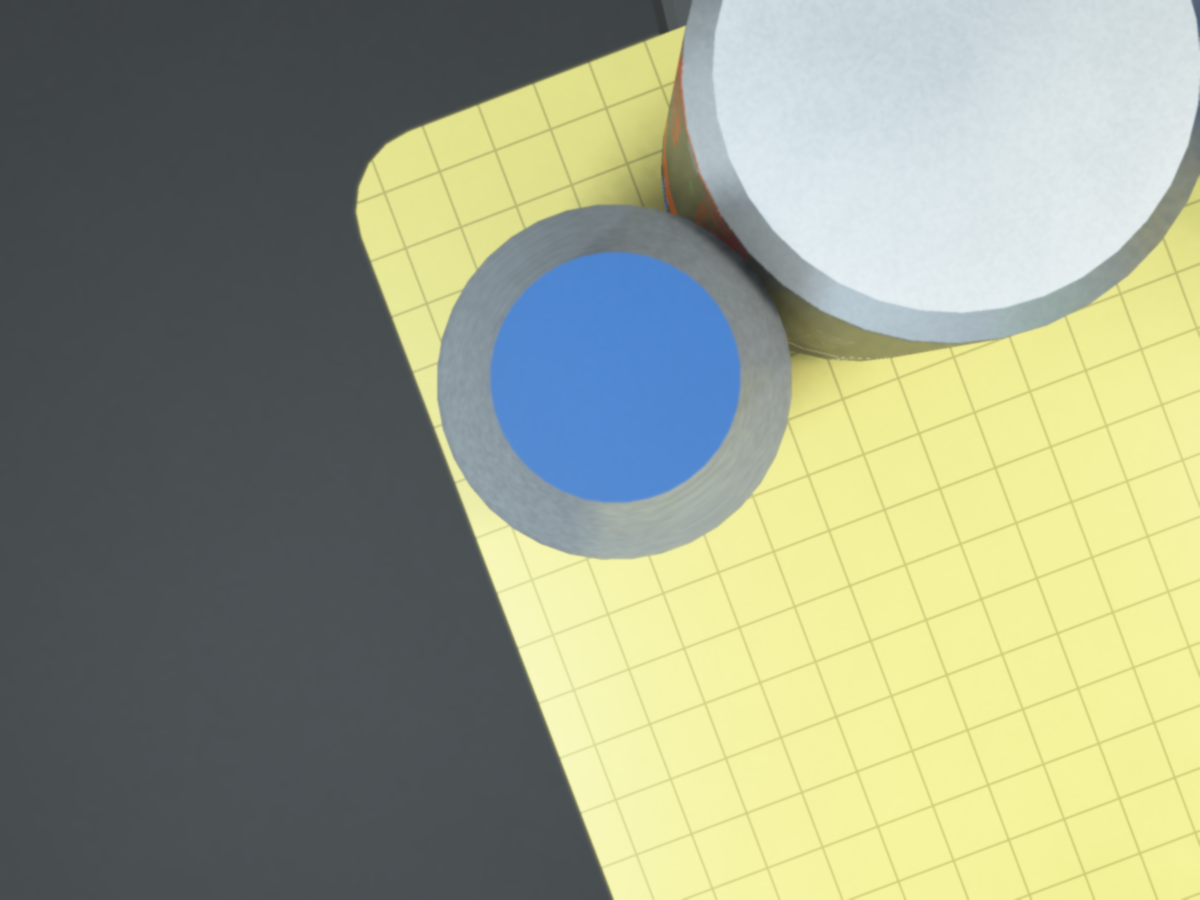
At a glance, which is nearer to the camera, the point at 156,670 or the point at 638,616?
the point at 638,616

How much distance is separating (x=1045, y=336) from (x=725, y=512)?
12.5cm

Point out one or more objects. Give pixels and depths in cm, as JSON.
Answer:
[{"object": "bottle", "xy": [614, 382], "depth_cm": 22.7}]

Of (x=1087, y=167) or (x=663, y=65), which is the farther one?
(x=663, y=65)

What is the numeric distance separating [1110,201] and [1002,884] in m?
0.164

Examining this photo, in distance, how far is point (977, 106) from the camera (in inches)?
10.13

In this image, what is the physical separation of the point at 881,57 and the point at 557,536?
7.9 cm

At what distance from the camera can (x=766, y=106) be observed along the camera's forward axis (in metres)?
0.257

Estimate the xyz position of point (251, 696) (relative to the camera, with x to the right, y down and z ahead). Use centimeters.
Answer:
(-21.9, 15.5, 119.4)

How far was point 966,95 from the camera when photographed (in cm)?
25.7

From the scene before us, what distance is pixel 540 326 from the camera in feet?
0.746

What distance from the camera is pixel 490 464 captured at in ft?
0.851

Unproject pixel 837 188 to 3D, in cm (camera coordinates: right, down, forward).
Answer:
(3.2, -3.5, 25.8)

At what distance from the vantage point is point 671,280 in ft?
0.745

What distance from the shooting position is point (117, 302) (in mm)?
1189

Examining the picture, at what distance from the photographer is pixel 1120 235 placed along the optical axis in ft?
0.845

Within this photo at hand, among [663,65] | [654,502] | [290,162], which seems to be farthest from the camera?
[290,162]

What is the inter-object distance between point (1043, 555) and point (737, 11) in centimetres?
15.3
